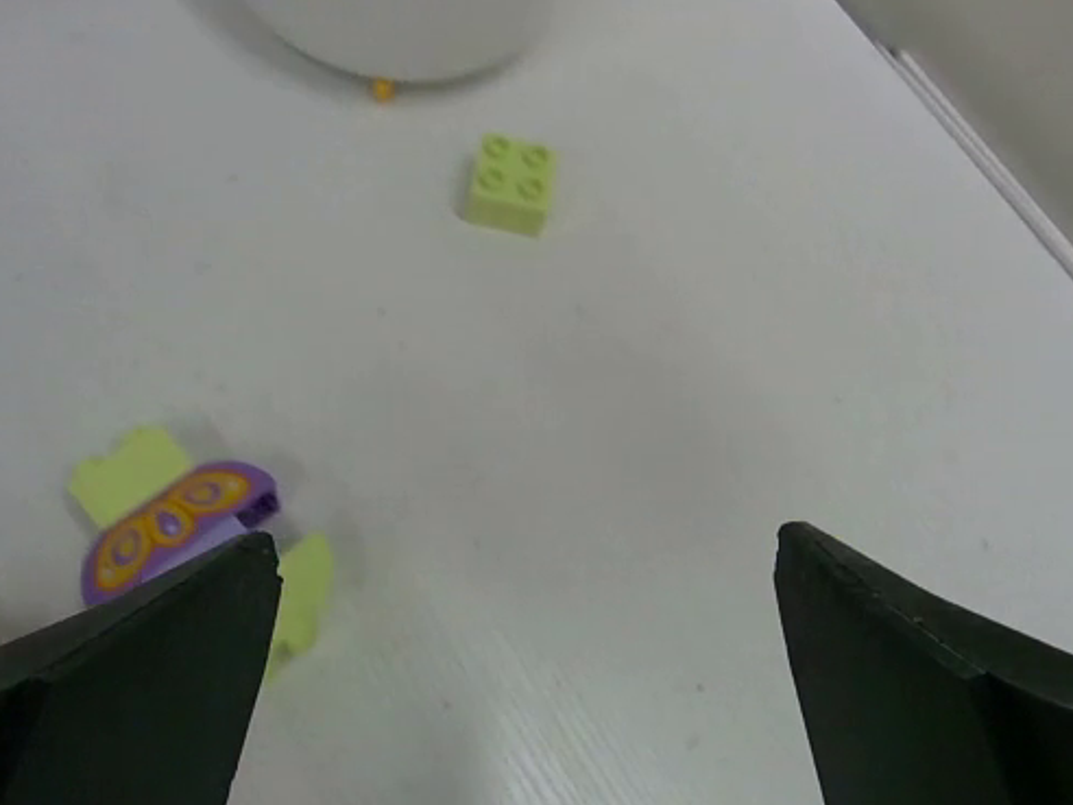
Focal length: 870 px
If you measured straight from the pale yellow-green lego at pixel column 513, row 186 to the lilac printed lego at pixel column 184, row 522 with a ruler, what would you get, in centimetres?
18.0 cm.
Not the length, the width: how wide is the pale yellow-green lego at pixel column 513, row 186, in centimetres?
3.4 cm.
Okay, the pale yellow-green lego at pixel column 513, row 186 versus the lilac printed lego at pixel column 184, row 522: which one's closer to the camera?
The lilac printed lego.
